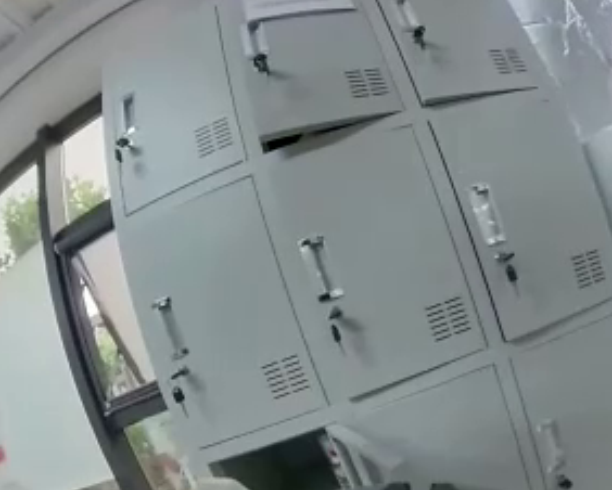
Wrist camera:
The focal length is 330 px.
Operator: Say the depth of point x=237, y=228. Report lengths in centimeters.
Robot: It's about 60.2 centimeters away.
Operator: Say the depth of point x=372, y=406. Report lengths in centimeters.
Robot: It's about 49.3 centimeters away.
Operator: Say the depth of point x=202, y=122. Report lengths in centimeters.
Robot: It's about 66.5 centimeters away.
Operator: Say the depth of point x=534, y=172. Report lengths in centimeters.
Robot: It's about 51.5 centimeters away.
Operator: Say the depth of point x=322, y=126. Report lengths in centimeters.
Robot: It's about 58.9 centimeters away.
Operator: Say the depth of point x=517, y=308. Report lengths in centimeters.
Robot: It's about 47.0 centimeters away.
